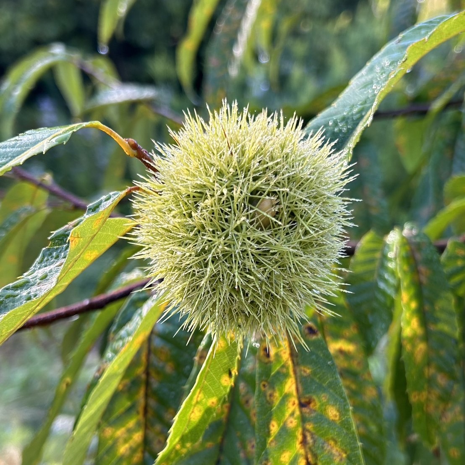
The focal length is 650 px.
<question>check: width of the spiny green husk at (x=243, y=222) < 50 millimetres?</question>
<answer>No</answer>
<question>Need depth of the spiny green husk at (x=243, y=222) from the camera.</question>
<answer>19.4 centimetres</answer>
